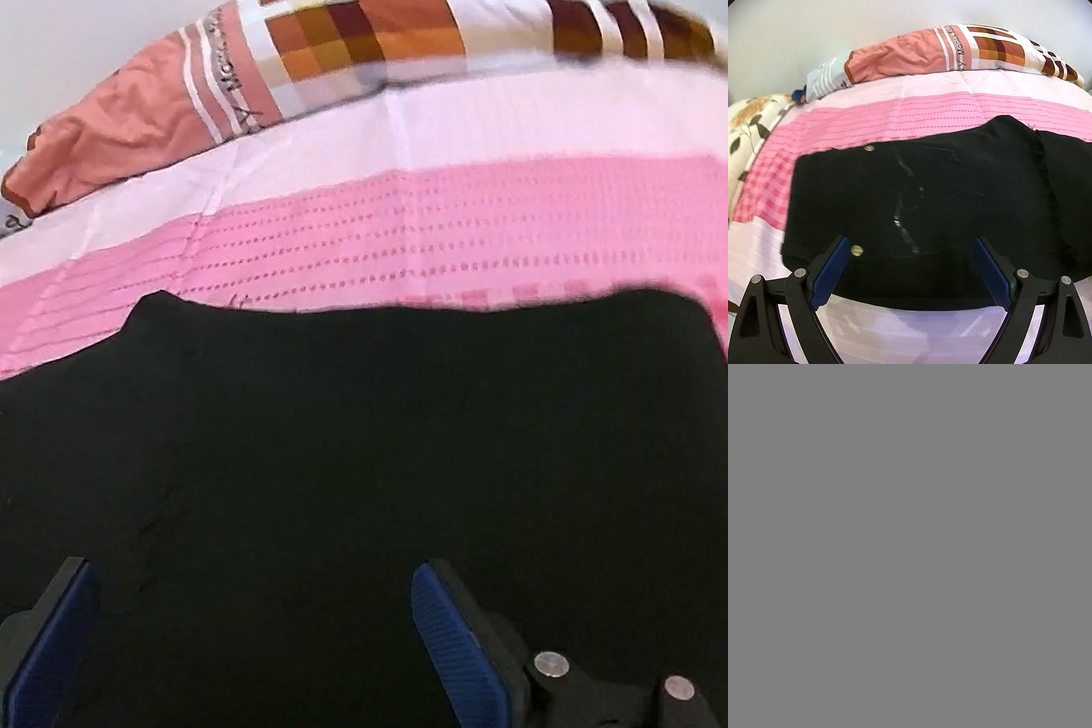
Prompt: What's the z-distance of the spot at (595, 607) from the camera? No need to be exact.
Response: 5 inches.

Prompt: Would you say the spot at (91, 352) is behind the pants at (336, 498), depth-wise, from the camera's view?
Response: Yes.

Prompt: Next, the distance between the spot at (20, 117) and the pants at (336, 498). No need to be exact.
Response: 29 inches.

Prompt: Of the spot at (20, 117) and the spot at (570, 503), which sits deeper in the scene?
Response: The spot at (20, 117).

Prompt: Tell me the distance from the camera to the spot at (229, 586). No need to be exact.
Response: 6 inches.

